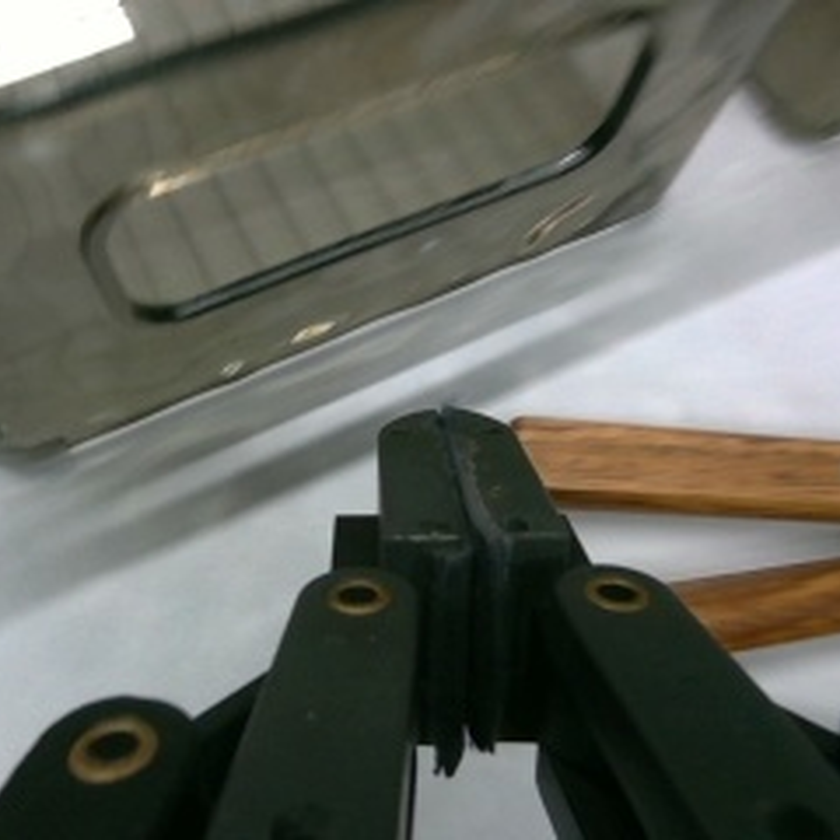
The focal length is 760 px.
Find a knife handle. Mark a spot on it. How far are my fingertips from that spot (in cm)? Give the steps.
Where the fingertips would meet: at (442, 471), depth ≈ 11.4 cm
Knife handle: at (610, 463), depth ≈ 13.2 cm
Ahead = object depth - fingertip depth = 13.2 - 11.4 = 1.8 cm
Right of the fingertips ≈ 3.1 cm
Down from the fingertips ≈ 0.0 cm
Total distance = √(ahead² + right² + down²) = √(1.8² + 3.1² + 0.0²) = 3.6 cm
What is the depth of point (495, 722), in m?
0.067
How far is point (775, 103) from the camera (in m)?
0.174
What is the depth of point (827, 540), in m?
0.140
